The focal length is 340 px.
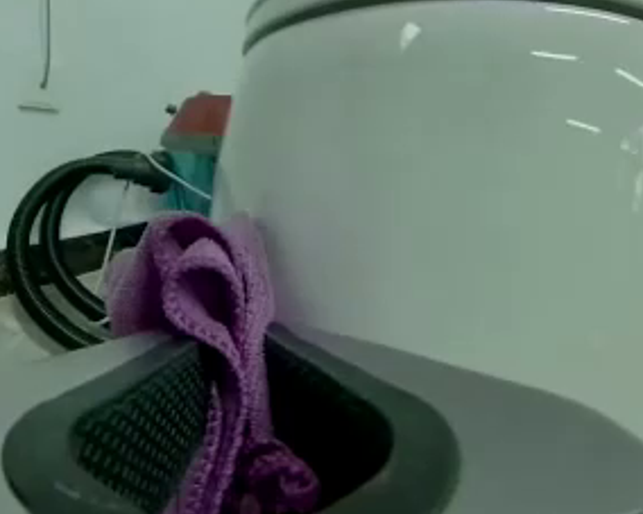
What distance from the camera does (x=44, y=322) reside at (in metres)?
0.379

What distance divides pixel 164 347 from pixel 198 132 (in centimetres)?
58.6

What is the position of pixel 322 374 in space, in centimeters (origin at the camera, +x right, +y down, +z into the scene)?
(0.1, 3.0, 9.1)

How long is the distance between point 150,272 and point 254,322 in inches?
1.38

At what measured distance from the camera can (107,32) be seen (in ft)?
1.647

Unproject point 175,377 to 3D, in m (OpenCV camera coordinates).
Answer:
(-0.037, 0.034, 0.089)

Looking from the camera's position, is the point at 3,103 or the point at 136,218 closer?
the point at 3,103

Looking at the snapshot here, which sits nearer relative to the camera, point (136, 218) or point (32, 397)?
point (32, 397)

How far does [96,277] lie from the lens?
627 millimetres

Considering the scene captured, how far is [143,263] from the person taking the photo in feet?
0.323

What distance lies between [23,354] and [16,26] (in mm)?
542

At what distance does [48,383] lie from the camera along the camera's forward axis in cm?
6.4

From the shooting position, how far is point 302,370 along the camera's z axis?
98 mm

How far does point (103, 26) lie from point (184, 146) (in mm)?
322

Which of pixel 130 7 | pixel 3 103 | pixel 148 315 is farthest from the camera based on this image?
pixel 130 7

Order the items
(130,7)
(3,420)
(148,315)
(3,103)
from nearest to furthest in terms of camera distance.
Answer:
1. (3,420)
2. (148,315)
3. (3,103)
4. (130,7)

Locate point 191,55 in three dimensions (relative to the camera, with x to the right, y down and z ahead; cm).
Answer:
(-33.7, -53.3, 75.6)

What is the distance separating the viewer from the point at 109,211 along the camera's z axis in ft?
2.122

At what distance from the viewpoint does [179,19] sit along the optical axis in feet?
2.198

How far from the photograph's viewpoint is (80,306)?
0.464 metres

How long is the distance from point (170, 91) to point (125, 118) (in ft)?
0.531

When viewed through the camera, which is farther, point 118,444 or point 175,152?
point 175,152
